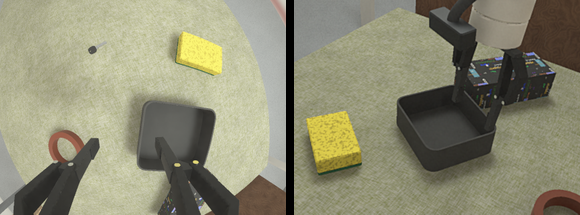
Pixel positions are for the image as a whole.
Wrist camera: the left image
Q1. Please compute the straight-line distance between the sponge at 199,54 and the key at 95,48. In cm, please.
A1. Approximately 23.9 centimeters.

Q2. what depth is the bin at 176,131 at
In cm, please.
A2. Approximately 27.5 centimeters.

Q3. What distance is the sponge at 199,54 from the camera at (cm)?
A3. Approximately 23.6 centimeters.

Q4. How far does the key at 95,48 lie from the point of view of this shot (cm)?
A4. Approximately 25.3 centimeters.

Q5. How far does the surface at 95,176 lie from the point of view of this shot (cm)?
A5. Approximately 27.3 centimeters.

Q6. Is the surface at 272,87 or the surface at 213,66 the nearer one?
A6. The surface at 213,66.

Q7. depth of the surface at 116,103
In cm, please.
A7. Approximately 26.6 centimeters.

Q8. Please estimate how far the bin at 176,131 lies from the surface at 213,66. In cm, please.
A8. Approximately 17.3 centimeters.

